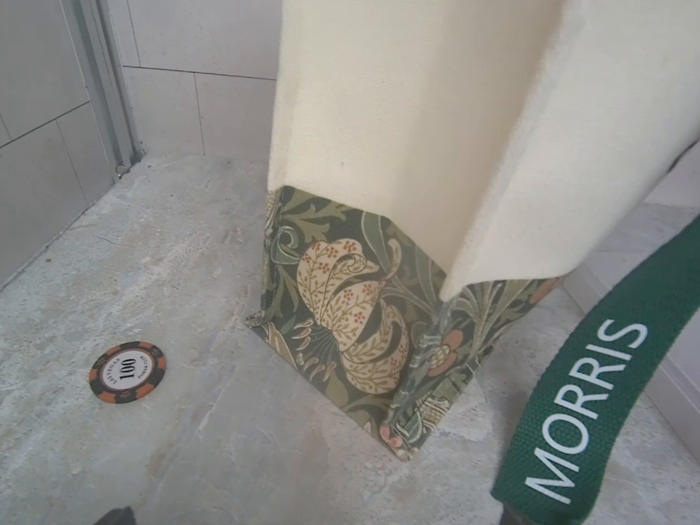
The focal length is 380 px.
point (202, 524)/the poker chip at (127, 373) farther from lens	The poker chip at (127, 373)
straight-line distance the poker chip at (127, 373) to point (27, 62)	12 in
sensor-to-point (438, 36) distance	5 in
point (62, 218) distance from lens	14 in
